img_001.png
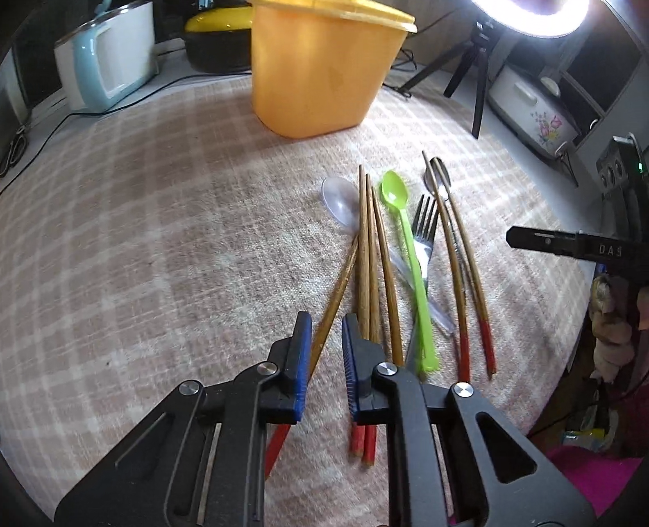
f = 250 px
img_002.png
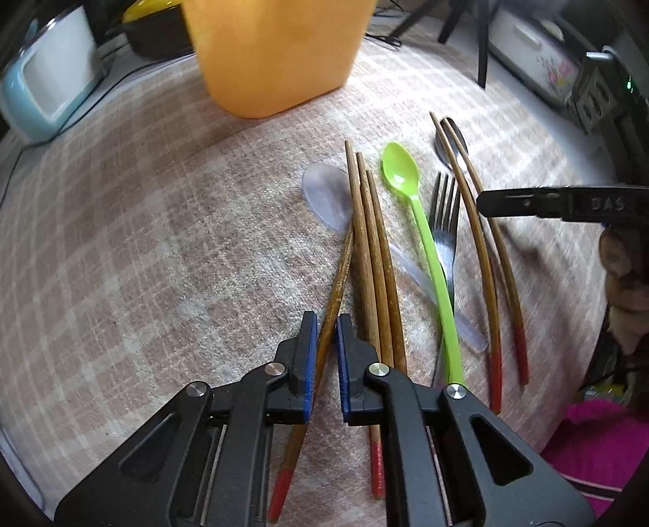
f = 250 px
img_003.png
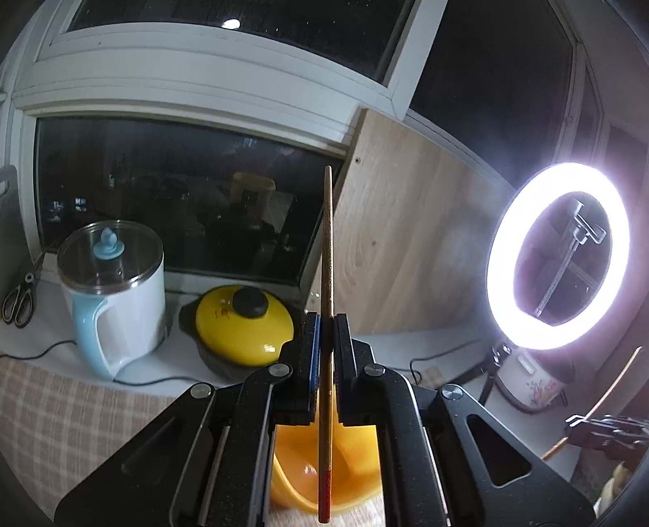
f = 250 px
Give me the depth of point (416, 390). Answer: ~7.1 centimeters
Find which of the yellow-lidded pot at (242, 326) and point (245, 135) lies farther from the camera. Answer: point (245, 135)
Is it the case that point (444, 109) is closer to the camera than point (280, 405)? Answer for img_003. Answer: no
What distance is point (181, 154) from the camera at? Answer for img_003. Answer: ~33.9 centimeters
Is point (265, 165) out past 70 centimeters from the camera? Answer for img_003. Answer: no
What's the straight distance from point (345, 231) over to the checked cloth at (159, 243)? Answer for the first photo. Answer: ~14.2 centimeters
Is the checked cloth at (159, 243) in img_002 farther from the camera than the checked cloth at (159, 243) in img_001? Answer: no
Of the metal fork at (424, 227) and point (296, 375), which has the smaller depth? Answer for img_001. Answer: point (296, 375)
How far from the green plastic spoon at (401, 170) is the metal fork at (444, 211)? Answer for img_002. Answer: ~3.8 centimeters
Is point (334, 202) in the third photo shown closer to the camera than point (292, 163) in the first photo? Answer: no
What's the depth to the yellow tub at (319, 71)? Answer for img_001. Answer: ~15.7 centimeters
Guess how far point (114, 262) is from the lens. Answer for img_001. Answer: ~14.1 centimeters
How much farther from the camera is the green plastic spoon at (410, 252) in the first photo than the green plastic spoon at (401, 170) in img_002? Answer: 3.8 centimeters
